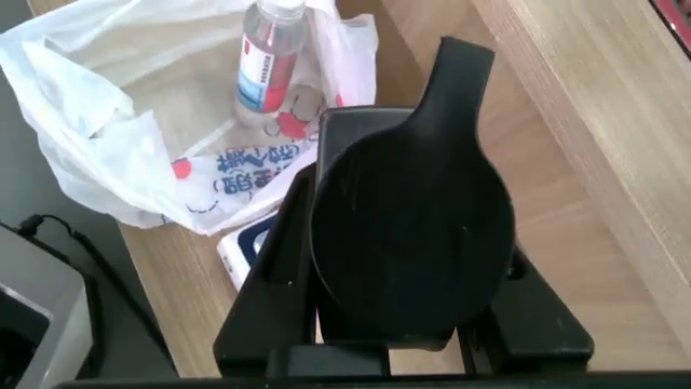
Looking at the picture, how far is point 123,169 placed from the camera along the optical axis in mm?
319

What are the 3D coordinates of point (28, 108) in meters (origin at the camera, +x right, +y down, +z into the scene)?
(-0.259, -0.069, 0.286)

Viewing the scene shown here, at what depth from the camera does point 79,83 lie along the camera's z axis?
1.021ft

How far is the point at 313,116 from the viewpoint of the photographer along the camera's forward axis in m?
0.471

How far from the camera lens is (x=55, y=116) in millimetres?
294

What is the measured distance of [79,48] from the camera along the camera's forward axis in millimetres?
332

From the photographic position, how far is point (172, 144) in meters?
0.410

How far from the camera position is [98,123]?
0.312 m

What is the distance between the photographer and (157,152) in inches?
13.50

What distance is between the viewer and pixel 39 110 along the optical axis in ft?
0.949
